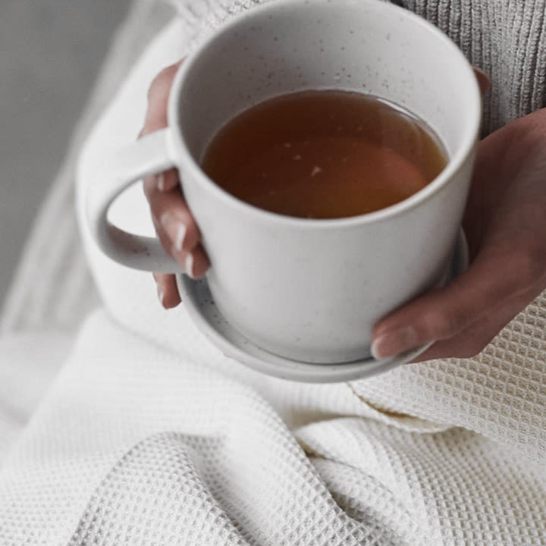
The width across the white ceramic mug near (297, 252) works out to 9 centimetres.
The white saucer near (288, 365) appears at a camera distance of 49 centimetres.
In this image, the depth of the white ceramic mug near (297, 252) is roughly 44 centimetres.
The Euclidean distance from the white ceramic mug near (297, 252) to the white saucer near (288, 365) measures 6 centimetres.
